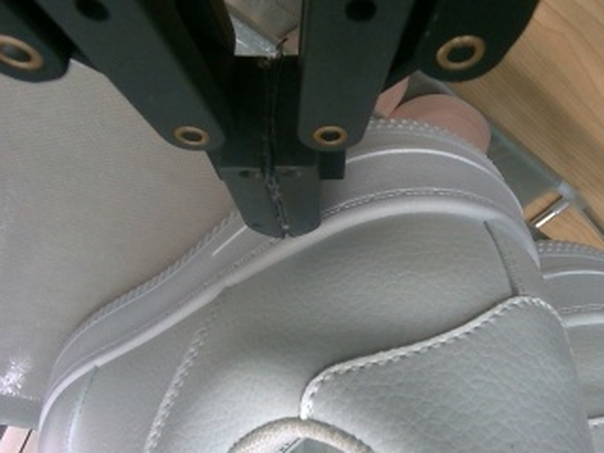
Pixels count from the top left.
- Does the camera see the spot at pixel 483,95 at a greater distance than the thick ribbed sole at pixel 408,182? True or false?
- true
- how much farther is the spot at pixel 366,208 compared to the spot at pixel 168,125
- By about 1.1 inches.
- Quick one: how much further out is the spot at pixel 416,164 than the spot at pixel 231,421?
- The spot at pixel 416,164 sits 0.9 inches further back.
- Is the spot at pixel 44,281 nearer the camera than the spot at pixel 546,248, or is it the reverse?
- Should be the spot at pixel 546,248.
